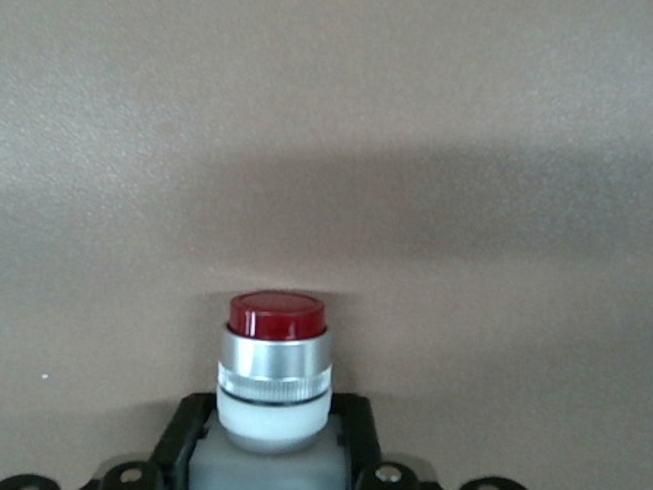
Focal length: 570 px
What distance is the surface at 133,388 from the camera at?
around 6.1 inches
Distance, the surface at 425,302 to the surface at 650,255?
around 2.5 inches
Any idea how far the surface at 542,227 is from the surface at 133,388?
around 4.7 inches
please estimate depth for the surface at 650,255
around 6.2 inches
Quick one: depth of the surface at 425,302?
around 6.1 inches
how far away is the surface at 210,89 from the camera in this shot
around 5.7 inches
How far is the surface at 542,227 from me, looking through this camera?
around 6.1 inches
